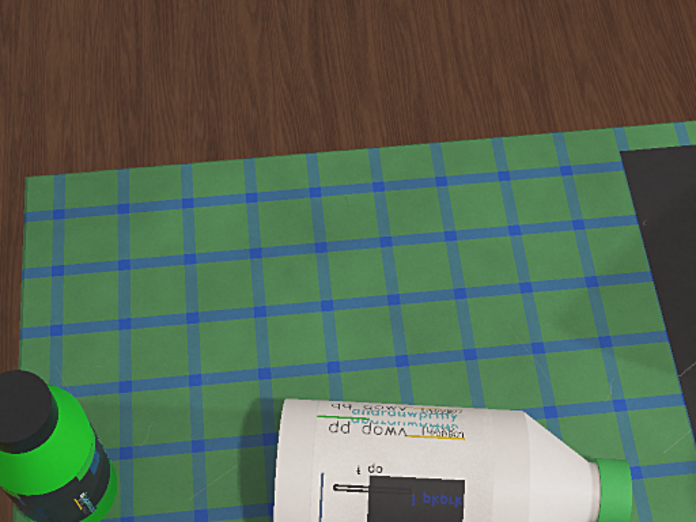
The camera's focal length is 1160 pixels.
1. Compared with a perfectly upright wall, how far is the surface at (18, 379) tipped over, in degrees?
90 degrees
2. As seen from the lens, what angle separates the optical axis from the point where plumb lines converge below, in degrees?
29 degrees
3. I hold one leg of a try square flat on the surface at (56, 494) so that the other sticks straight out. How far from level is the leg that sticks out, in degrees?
0 degrees
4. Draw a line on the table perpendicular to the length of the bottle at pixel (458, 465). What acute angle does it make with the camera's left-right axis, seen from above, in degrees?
87 degrees
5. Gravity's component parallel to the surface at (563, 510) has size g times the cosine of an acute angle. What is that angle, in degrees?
40 degrees
